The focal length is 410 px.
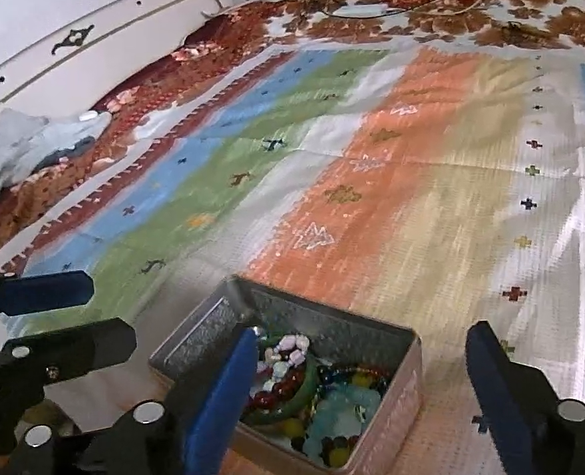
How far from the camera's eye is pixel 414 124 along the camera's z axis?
51.3cm

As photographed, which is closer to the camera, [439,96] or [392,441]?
[392,441]

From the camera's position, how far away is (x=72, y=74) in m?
0.92

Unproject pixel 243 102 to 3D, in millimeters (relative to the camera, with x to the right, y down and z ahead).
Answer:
(-93, -240, 710)

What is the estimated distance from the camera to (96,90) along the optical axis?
971 mm

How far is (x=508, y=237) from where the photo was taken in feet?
1.07

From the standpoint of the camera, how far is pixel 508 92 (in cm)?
52.6

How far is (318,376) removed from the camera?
266mm

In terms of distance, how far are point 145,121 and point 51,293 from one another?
66.0 cm

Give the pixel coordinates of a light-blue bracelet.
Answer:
[346, 408]

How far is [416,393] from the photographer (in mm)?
219

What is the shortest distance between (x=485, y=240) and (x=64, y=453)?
34.5 cm

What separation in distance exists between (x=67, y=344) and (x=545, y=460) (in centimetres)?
14.5

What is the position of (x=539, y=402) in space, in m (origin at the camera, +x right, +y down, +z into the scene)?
(0.050, 0.036, 0.069)

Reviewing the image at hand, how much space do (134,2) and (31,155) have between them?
62.6 cm

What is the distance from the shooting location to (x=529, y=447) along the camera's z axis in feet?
0.20

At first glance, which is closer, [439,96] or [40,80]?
[439,96]

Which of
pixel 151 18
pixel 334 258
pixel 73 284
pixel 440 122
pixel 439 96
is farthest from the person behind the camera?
pixel 151 18
